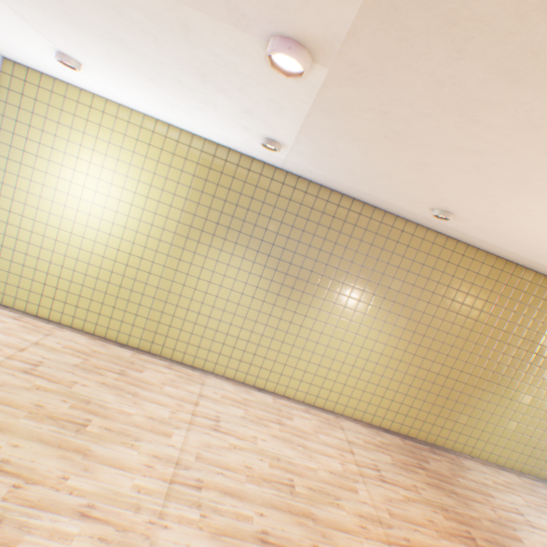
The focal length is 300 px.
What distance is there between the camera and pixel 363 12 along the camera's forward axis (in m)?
1.33

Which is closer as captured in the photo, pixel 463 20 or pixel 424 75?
pixel 463 20

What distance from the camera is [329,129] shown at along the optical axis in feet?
9.32

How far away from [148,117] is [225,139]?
1631mm

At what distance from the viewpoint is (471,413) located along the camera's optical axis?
6.89 metres

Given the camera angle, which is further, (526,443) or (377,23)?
(526,443)

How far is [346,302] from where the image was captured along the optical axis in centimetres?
623

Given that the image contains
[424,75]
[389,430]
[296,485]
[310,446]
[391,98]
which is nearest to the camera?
[424,75]

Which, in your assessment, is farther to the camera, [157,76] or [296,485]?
[296,485]

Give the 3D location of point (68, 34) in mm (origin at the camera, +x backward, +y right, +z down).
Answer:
(-2901, -2036, -2369)

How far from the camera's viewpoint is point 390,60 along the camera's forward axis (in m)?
1.57

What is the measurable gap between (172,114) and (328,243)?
3.54m

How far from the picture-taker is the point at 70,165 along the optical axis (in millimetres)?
5423

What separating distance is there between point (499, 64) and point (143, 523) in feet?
15.2

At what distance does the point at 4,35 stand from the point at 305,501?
737cm

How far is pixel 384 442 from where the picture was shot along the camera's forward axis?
6300mm

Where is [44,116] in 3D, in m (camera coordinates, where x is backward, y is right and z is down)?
(-5.24, -4.12, -2.83)

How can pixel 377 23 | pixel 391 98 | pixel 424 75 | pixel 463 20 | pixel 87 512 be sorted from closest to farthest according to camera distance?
pixel 463 20
pixel 377 23
pixel 424 75
pixel 391 98
pixel 87 512

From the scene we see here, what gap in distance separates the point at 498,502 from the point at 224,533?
5.60 metres

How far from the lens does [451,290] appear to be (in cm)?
631

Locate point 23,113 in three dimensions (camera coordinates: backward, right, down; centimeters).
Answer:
(-522, -447, -287)

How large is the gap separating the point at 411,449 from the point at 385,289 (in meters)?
3.47

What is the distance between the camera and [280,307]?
6.16 m
